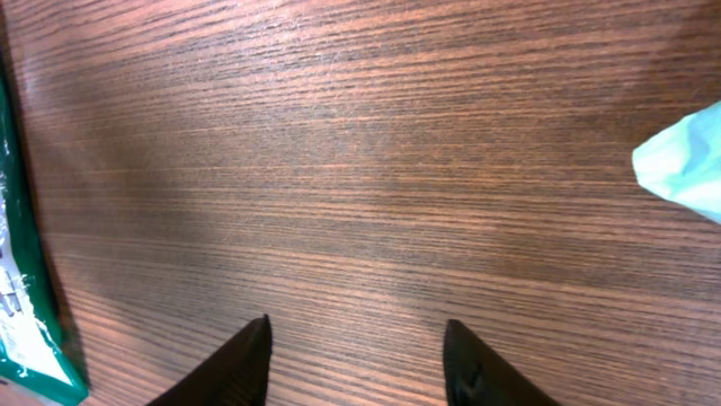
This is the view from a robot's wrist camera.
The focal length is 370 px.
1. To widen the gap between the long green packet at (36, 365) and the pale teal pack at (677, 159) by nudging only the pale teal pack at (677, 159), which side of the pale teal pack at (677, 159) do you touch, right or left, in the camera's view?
left
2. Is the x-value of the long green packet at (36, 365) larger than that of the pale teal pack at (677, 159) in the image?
no
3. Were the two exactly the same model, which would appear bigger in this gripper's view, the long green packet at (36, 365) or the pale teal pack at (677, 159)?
the pale teal pack
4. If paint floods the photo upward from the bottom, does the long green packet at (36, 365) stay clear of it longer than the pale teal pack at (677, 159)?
no
